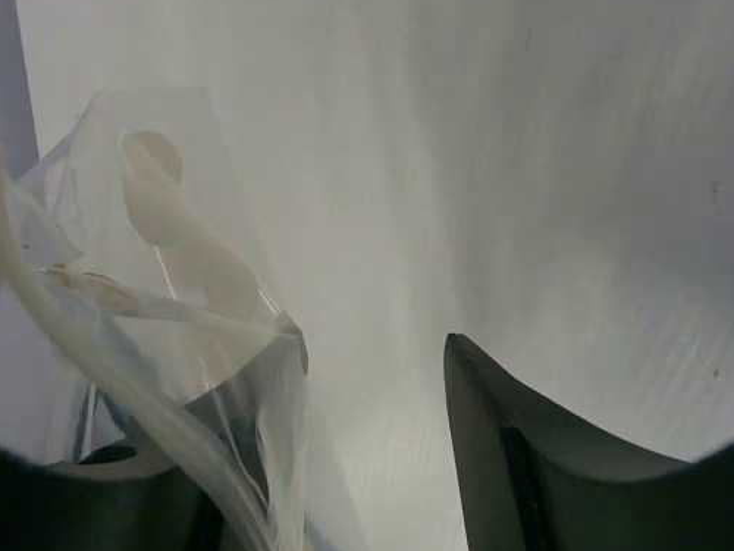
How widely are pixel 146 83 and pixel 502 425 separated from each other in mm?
320

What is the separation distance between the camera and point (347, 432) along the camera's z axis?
292 mm

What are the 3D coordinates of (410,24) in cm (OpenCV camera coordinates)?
(1.5, -8.6, 19.6)

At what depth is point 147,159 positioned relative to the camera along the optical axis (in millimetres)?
350

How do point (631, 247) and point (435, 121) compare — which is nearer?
point (631, 247)

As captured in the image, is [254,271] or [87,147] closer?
[254,271]

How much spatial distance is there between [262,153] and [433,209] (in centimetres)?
10.4

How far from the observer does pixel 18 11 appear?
44.6 cm

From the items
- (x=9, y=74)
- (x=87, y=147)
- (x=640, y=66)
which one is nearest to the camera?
(x=640, y=66)

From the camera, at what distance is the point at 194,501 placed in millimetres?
65

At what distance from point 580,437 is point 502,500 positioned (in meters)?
0.016

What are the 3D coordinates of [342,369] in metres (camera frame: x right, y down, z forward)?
(-0.012, 0.045, 0.279)

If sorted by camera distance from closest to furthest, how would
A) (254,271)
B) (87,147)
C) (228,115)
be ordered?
1. (228,115)
2. (254,271)
3. (87,147)

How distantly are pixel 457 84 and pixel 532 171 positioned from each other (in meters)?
0.039

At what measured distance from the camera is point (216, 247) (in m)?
0.325

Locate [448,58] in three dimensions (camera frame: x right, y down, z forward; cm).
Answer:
(2.7, -7.2, 18.9)

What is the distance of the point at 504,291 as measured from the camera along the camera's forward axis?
200 millimetres

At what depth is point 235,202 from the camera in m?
0.303

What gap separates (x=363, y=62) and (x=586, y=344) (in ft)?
0.425

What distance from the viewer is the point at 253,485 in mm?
94

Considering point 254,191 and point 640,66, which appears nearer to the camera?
point 640,66

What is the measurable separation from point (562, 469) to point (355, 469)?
0.818 feet

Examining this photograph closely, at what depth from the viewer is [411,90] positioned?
20.3 cm
